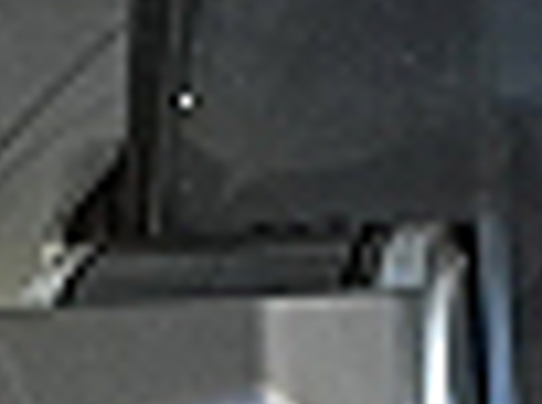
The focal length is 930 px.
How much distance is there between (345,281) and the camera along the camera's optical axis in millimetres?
335

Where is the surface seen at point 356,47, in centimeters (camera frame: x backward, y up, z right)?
(-47.4, 7.8, 4.4)

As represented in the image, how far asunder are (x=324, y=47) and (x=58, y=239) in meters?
0.167

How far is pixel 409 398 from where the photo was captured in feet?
0.996

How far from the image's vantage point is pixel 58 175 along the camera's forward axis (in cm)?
49.5

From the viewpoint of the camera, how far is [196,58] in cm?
51.1

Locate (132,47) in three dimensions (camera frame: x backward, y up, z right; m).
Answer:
(-0.496, 0.080, -0.071)

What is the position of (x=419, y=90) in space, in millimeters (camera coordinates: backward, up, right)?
(-452, 55, 74)

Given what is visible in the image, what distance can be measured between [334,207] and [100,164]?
123 mm

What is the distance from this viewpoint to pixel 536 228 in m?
0.389

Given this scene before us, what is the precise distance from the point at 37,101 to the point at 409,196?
209 millimetres

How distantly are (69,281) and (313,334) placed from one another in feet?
0.577

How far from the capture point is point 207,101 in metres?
0.500

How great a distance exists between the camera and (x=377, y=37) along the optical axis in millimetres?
470

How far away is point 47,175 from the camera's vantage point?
1.636 feet

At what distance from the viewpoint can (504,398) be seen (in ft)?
1.155
